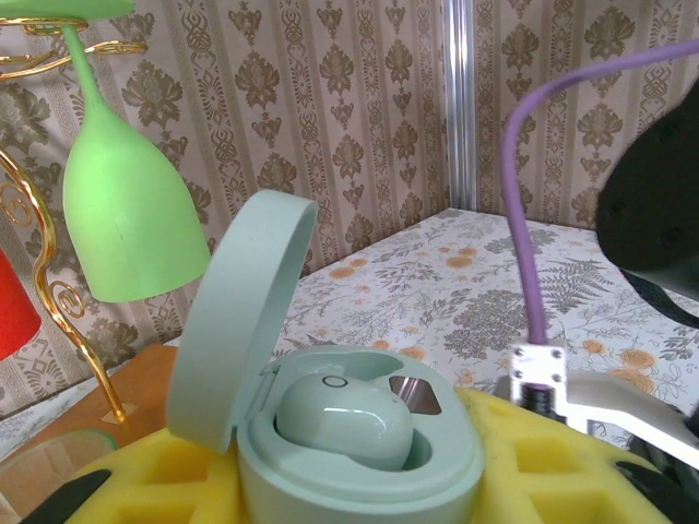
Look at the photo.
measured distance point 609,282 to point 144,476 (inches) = 23.7
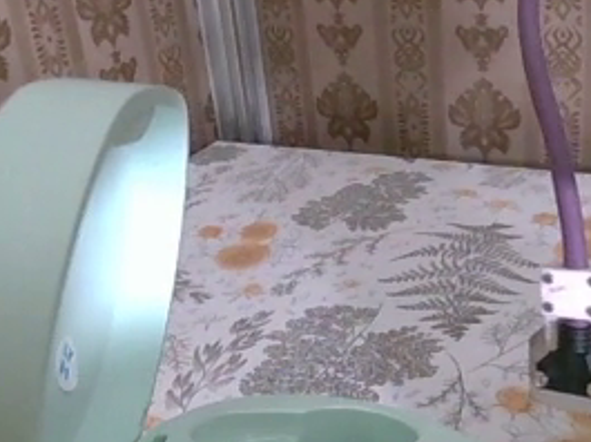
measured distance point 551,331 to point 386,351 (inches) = 9.1
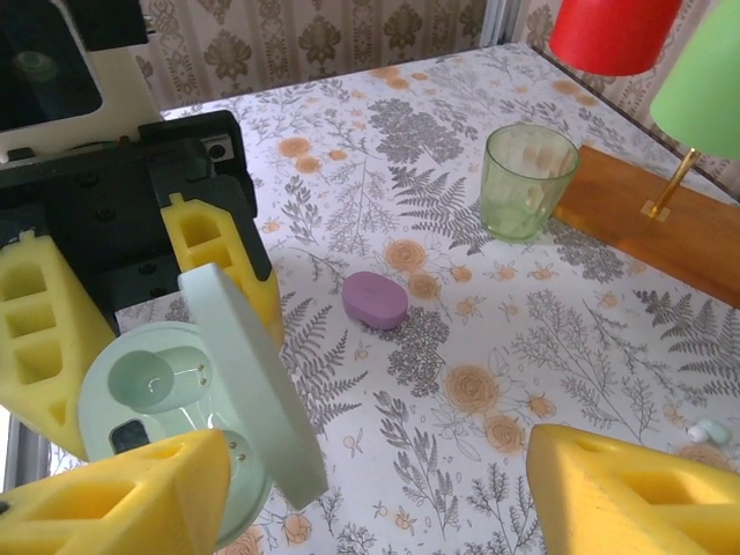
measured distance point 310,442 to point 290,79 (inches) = 28.8
